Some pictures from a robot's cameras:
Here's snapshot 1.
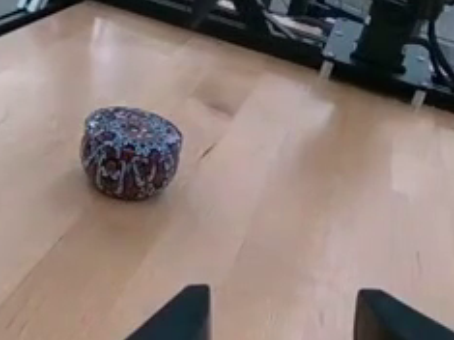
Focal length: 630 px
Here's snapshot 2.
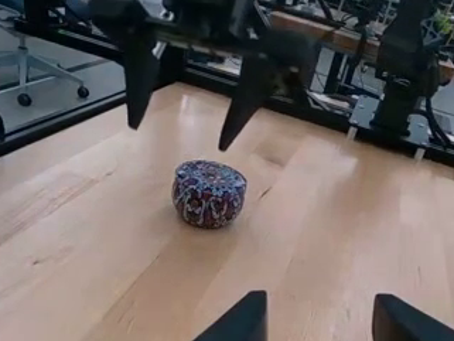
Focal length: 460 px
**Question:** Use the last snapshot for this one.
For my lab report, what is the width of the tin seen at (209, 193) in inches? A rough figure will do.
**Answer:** 2 in

